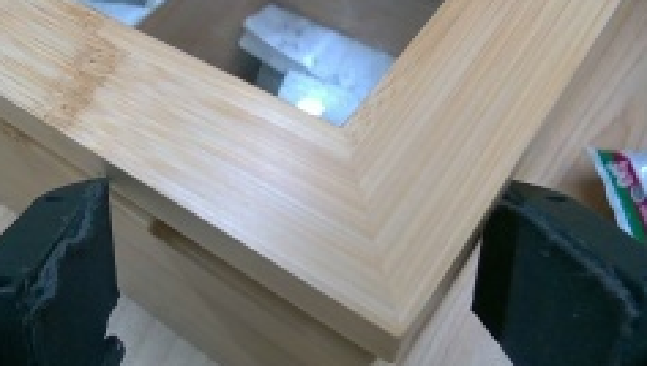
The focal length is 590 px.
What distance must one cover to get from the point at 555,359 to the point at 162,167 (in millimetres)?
63

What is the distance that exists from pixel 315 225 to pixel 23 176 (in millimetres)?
95

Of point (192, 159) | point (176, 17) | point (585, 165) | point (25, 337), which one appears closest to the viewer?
point (25, 337)

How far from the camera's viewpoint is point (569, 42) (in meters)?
0.101

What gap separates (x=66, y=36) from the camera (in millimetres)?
102

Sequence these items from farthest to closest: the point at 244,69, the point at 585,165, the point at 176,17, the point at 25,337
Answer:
the point at 585,165 → the point at 244,69 → the point at 176,17 → the point at 25,337

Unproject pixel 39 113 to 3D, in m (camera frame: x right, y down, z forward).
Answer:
(-0.046, -0.011, 0.093)

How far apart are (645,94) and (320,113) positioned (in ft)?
0.456

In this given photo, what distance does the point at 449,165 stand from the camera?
0.282 feet

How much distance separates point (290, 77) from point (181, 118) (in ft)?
0.191

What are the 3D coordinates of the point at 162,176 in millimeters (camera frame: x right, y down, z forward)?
(-24, -1, 85)

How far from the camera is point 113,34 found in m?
0.103

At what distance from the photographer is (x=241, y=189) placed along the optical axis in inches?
3.27

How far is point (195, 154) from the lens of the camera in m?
0.087

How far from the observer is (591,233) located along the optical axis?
8.6 centimetres

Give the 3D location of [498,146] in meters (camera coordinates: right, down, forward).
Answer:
(0.025, -0.005, 0.089)

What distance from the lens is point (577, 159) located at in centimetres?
20.5

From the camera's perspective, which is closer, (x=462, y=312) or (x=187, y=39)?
(x=187, y=39)

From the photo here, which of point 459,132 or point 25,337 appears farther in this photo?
point 459,132

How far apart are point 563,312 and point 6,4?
10.9cm

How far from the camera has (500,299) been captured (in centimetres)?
9.8
